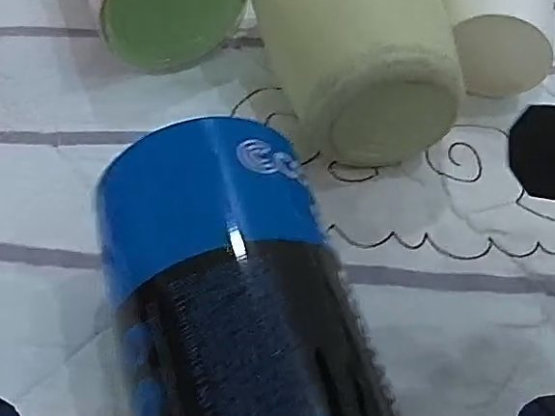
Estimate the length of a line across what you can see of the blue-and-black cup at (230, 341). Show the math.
Actual size: about 5.5 cm
Opposite edges: (126, 374), (351, 303)
Apparent size = sqrt((351 - 126)^2 + (374 - 303)^2) = 236 px
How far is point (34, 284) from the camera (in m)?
0.196
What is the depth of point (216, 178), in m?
0.145
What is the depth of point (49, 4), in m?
0.286
